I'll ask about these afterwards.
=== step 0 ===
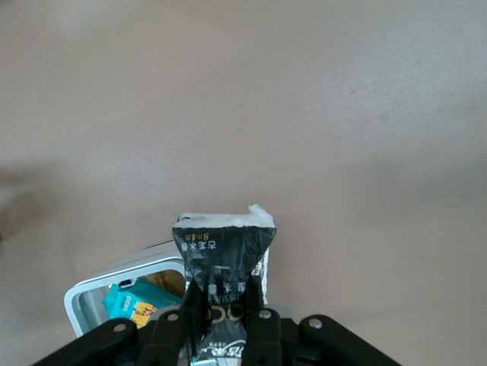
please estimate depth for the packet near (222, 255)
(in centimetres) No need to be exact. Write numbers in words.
Fourteen centimetres
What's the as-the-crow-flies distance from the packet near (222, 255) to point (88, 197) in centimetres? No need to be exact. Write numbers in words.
Thirty-five centimetres
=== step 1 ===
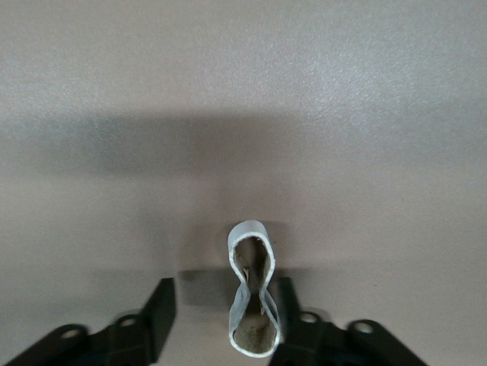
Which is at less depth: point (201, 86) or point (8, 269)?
Point (201, 86)
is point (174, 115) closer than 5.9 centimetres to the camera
No
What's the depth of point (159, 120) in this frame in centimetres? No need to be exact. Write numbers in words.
Fourteen centimetres
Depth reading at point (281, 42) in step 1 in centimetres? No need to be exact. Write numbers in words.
Thirteen centimetres
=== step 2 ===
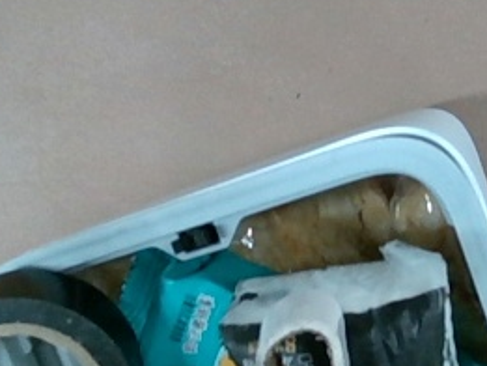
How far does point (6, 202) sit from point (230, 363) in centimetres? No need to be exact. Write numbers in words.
Eighteen centimetres
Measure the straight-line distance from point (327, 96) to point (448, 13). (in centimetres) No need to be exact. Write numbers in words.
Six centimetres
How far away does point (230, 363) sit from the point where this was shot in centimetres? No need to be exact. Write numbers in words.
Twenty centimetres
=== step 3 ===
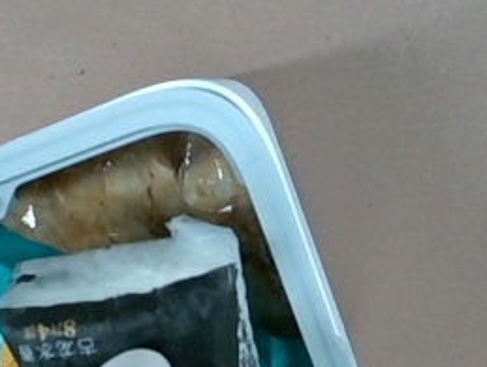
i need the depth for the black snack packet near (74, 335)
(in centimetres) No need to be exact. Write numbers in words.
Eighteen centimetres
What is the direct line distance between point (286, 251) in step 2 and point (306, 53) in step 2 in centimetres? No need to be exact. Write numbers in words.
Ten centimetres
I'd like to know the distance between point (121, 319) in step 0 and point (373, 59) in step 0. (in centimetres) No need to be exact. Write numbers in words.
Thirty-five centimetres
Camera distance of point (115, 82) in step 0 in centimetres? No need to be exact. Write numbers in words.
Thirty-nine centimetres
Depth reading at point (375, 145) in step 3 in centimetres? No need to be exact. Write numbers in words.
Twenty-eight centimetres
